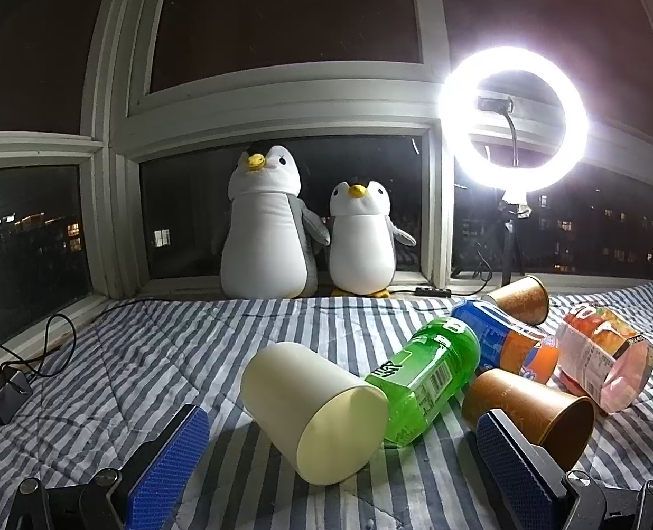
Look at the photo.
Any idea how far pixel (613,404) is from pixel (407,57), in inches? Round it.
26 in

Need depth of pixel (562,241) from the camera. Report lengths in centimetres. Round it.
63 cm

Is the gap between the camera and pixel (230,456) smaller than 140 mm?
no

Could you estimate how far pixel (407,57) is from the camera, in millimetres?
545 mm

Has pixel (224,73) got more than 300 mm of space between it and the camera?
yes

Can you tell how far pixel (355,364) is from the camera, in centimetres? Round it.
33 cm

